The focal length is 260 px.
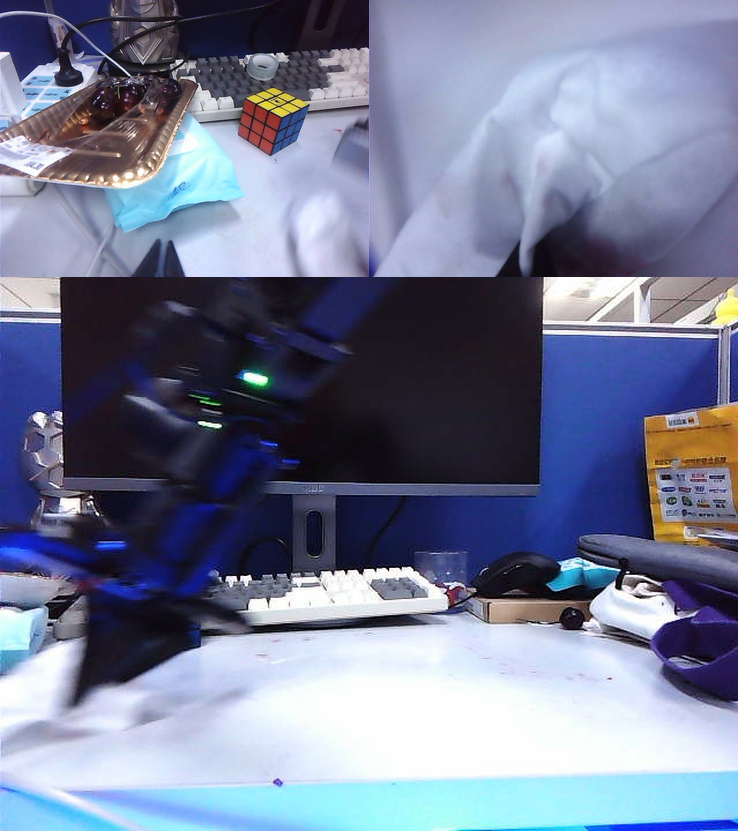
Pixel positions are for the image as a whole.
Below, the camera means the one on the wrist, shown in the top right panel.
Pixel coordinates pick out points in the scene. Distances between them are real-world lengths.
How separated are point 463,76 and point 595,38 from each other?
0.186 ft

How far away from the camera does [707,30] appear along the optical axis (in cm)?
7.6

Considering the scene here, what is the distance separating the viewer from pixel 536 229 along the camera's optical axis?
92mm

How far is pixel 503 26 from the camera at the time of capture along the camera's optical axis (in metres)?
0.10

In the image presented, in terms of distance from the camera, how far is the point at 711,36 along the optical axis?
76 millimetres

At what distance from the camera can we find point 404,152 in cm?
12.6

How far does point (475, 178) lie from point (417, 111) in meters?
0.05

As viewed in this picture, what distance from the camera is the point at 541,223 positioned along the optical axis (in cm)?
9.3

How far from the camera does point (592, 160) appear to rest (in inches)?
3.67

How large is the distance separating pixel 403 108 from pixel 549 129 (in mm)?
76

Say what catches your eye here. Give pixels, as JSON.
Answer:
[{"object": "wet wipes", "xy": [600, 149]}]

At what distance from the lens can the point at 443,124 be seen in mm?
116

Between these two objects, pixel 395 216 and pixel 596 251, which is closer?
pixel 596 251

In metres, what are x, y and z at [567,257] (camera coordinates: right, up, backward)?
(0.004, -0.043, -0.095)

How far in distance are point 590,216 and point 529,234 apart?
0.074ft

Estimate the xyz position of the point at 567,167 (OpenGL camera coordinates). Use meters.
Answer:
(0.004, -0.011, -0.094)
